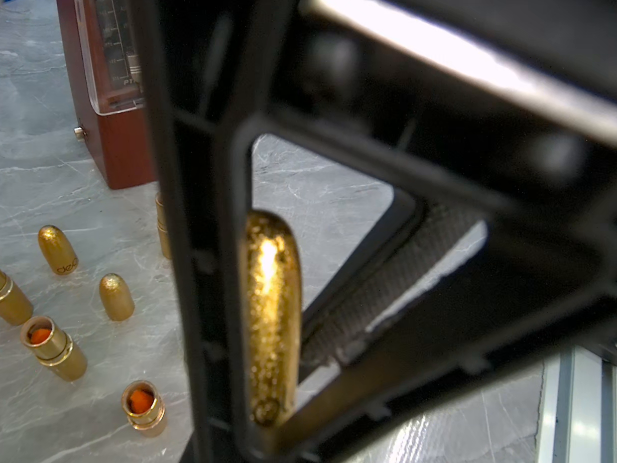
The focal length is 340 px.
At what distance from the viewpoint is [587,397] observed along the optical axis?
0.957 ft

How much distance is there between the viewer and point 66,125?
305 mm

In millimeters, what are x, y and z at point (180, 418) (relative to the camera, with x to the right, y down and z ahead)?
(-81, 110, 195)

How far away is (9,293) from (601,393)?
0.43 metres

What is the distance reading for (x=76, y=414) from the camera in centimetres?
17.8

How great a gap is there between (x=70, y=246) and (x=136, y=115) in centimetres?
10.7

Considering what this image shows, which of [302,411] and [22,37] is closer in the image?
[302,411]

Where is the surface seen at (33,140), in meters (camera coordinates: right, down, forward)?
(-0.263, -0.082, 0.284)

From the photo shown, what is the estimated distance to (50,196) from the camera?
0.26m

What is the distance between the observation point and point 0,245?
22.0 cm

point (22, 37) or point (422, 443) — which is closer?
point (422, 443)

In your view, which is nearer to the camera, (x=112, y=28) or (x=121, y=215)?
(x=112, y=28)

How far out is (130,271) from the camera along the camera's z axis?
239mm

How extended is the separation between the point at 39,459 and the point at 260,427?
197 millimetres

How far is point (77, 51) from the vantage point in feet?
0.74

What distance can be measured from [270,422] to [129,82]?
0.870 ft

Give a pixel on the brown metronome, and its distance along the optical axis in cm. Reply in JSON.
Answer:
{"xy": [108, 129], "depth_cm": 24.2}

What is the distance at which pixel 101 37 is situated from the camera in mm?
218
